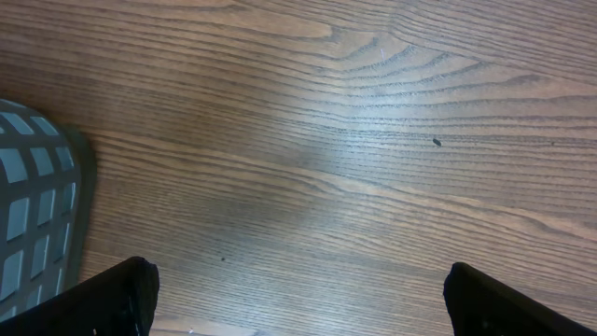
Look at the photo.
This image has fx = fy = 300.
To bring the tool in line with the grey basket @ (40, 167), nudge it left.
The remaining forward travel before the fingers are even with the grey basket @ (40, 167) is 9 cm.
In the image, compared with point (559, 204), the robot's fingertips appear lower.
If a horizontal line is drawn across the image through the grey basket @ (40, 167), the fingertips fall below it.
